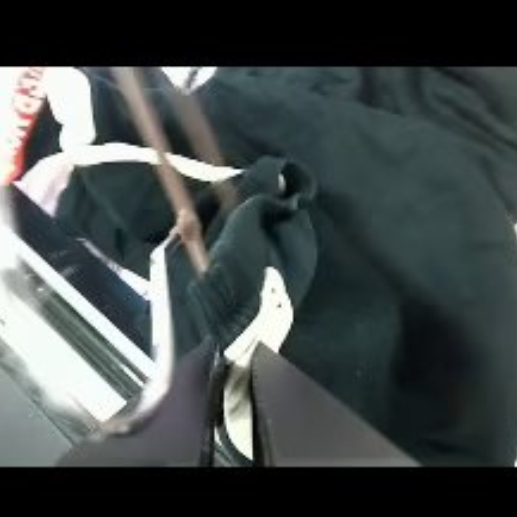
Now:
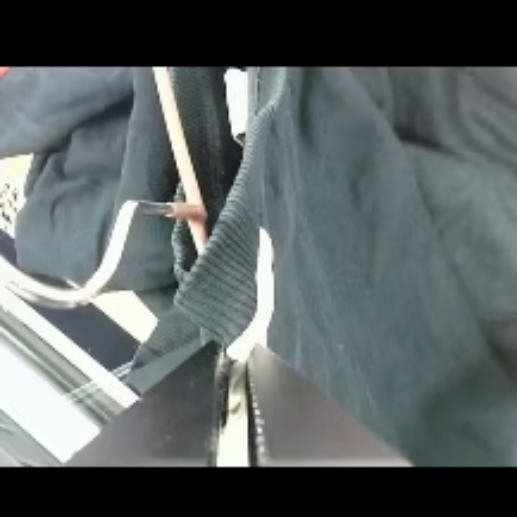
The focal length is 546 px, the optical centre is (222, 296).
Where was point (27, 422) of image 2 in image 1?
[40, 374]
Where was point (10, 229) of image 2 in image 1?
[48, 208]
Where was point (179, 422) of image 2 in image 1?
on the gripper
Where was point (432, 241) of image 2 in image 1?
[390, 181]
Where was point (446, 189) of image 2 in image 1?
[401, 138]
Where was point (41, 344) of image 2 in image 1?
[61, 304]
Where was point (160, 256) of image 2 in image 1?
[162, 204]
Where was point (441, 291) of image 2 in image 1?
[401, 225]
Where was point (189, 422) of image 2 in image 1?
on the gripper
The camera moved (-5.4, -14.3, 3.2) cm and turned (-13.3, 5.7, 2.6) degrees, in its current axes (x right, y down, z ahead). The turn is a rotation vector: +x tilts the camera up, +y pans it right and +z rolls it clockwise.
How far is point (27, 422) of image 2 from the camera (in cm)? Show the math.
Match in image 1: (40, 374)
Lens distortion: small
Without the rotation = (40, 374) rotated by (13.3, -5.7, -2.6) degrees = (-20, 257)
Parallax in y = 257 - 422 = -165 px
Pixels from centre = 257 - 296 = -39 px
Depth = (focal length * move down - pixels from centre * move ahead) / parallax = (546 * (-14.3) - (-39) * 3.2) / (-165) = (-7807.8 - (-124.8)) / (-165) = -7683 / (-165) = 46.6 cm
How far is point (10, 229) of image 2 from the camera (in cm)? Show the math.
Match in image 1: (48, 208)
Lens distortion: small
Without the rotation = (48, 208) rotated by (13.3, -5.7, -2.6) degrees = (-36, 74)
Parallax in y = 74 - 229 = -155 px
Pixels from centre = 74 - 296 = -222 px
Depth = (focal length * move down - pixels from centre * move ahead) / parallax = (546 * (-14.3) - (-222) * 3.2) / (-155) = (-7807.8 - (-710.4)) / (-155) = -7097.4 / (-155) = 45.8 cm
